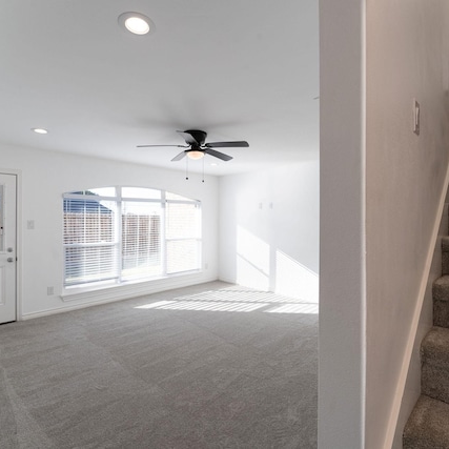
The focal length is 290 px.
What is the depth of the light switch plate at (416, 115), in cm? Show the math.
Endpoints: (416, 100), (416, 134)
True span ≈ 13.6 cm
Span in pixels = 134 - 100 = 34 px
Distance from the camera = focal length · true span / span in pixels = 290 · 13.6 / 34 = 116.0 cm
